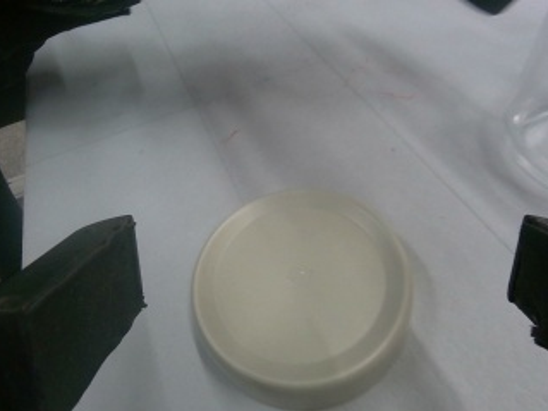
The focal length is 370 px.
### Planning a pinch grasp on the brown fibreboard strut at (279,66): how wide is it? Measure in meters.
Can't see any brown fibreboard strut.

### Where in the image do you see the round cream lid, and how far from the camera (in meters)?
(303,293), 0.134 metres

